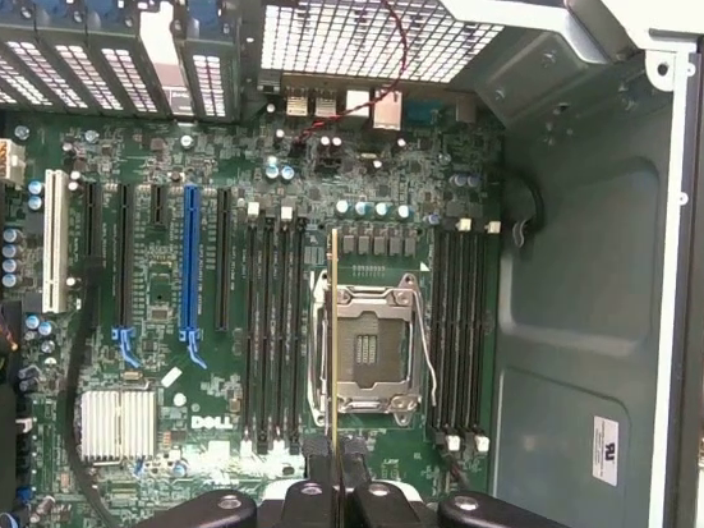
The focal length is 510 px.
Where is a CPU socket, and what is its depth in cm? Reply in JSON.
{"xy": [380, 357], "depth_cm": 33.5}
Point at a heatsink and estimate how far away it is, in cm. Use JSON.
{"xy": [118, 418], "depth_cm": 31.5}
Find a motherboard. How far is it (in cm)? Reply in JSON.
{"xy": [215, 229], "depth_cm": 32.3}
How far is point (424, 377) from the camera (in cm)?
34.0
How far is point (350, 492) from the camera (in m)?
0.115
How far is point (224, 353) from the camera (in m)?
0.326
